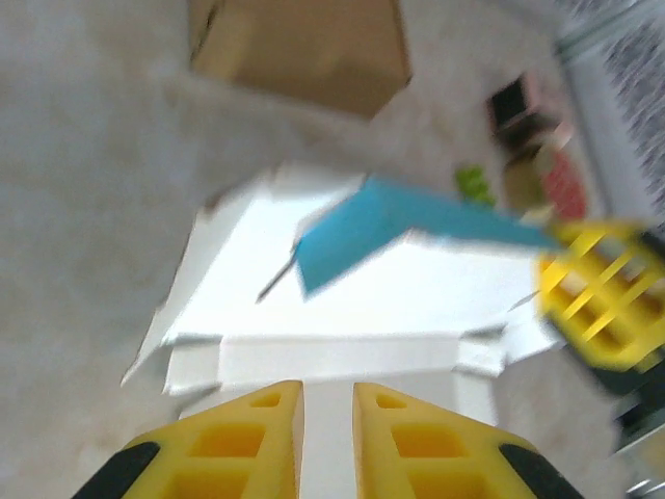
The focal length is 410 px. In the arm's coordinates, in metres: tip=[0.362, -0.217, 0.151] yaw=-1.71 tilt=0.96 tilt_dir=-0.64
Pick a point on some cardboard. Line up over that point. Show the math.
Cardboard: pixel (334, 54)
Where the gripper would land: (165, 399)
Gap right in the image ~ 0.062 m
Gap up in the image ~ 0.213 m
Image right, in the arm's axes = (cos(yaw), sin(yaw)) = (cos(-1.71), sin(-1.71)) = (-0.139, -0.990)
Image up, in the arm's axes = (-sin(yaw), cos(yaw)) = (0.990, -0.139)
Move = gap right * image right + gap up * image up = 0.062 * (-0.139, -0.990) + 0.213 * (0.990, -0.139) = (0.202, -0.091) m
Goal = tip + move = (0.362, -0.217) + (0.202, -0.091) = (0.564, -0.308) m
Distance to move = sqrt(0.202**2 + (-0.091)**2) = 0.222 m
Lined up before moving (within 0.02 m)? 0.222 >= 0.02, so no
